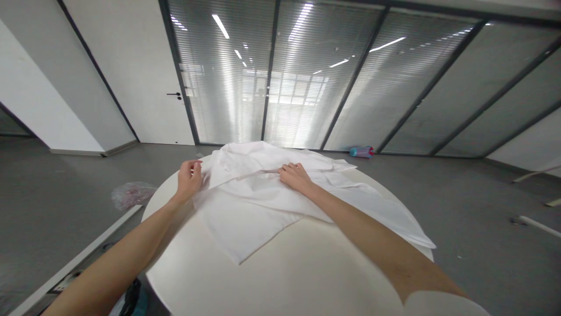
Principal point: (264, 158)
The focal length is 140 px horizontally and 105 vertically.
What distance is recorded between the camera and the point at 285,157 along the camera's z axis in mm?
503

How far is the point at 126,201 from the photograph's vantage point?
1.176 metres

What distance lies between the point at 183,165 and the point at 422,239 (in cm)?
61.5

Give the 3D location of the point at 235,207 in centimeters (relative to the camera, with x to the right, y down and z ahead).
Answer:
(-8.0, 18.1, 38.9)

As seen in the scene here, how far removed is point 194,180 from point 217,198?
3.87 inches

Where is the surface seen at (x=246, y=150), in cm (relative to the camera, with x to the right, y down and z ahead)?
(-6.3, -3.7, 50.3)

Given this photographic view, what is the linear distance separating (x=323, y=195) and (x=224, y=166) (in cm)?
28.9

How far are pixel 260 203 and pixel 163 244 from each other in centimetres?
23.4

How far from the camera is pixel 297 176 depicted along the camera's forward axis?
41.3cm

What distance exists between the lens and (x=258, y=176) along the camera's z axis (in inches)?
17.84

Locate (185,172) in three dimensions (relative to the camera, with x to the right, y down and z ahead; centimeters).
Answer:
(-21.2, 5.1, 37.3)

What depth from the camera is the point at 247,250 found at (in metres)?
0.289

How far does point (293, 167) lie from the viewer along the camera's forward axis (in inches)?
17.28

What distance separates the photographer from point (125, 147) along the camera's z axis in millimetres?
2355

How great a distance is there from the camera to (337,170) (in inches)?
23.69

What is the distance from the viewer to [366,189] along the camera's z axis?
1.625ft
